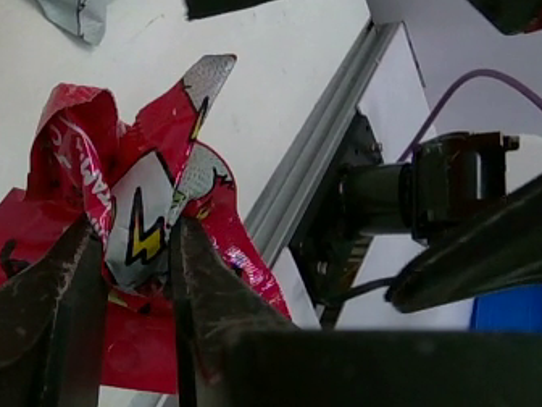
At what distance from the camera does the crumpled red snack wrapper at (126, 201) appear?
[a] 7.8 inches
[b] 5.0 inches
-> b
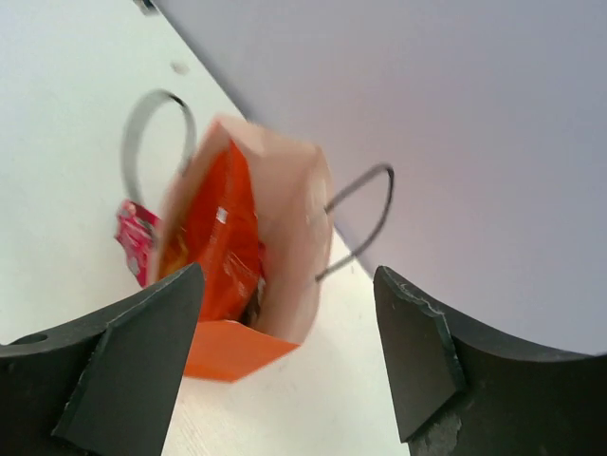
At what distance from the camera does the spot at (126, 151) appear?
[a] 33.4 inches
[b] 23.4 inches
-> b
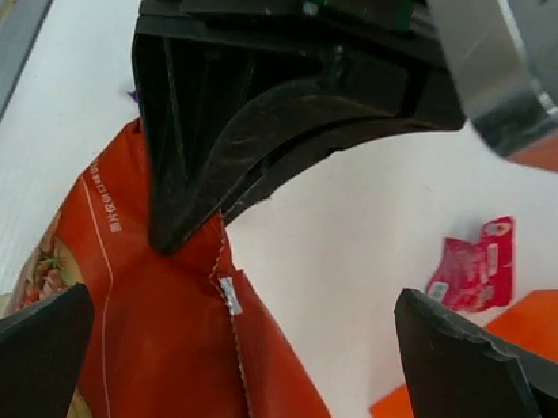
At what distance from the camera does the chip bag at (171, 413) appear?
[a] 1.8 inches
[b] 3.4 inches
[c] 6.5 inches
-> c
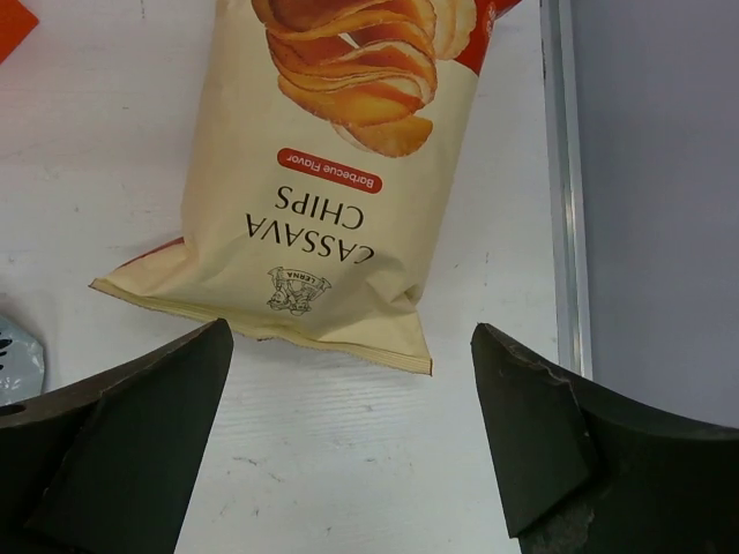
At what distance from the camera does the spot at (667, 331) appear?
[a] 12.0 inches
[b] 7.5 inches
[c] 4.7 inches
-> a
